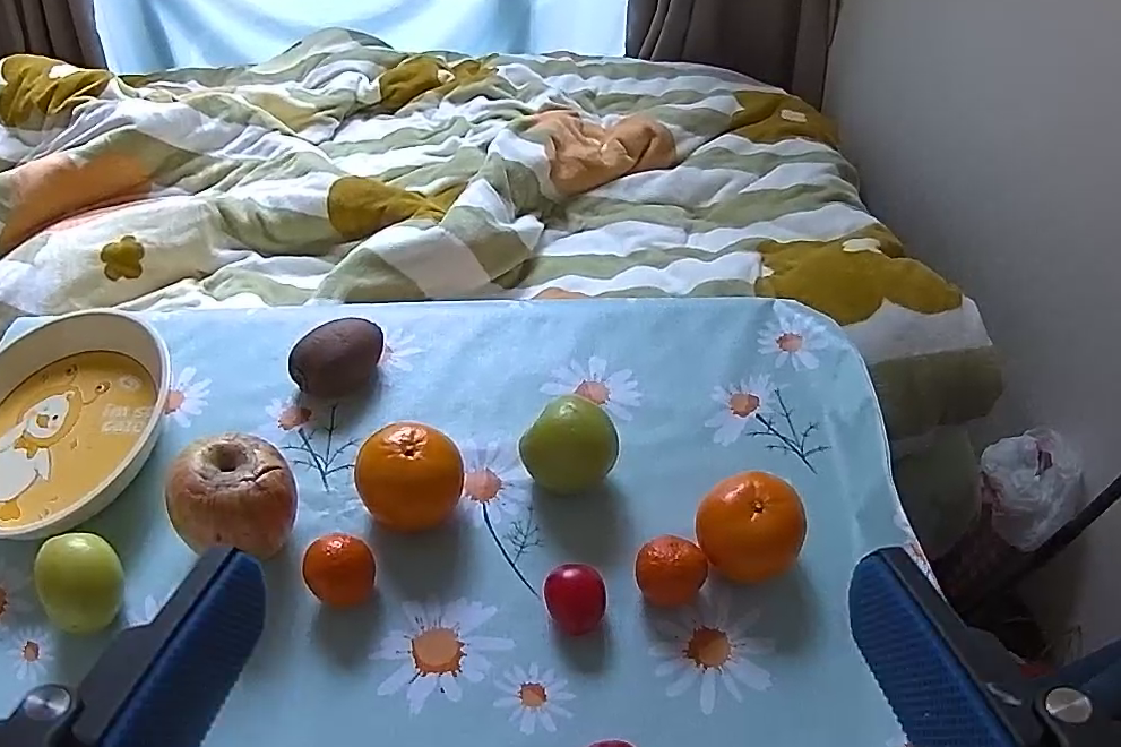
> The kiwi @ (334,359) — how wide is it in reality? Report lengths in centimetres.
roughly 6.4 cm
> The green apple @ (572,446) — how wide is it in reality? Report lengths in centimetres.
roughly 5.3 cm
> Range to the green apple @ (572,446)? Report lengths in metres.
0.366 m.
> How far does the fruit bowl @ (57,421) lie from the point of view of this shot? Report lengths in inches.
15.9 in.
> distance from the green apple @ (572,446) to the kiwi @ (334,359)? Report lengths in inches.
About 6.5 in.
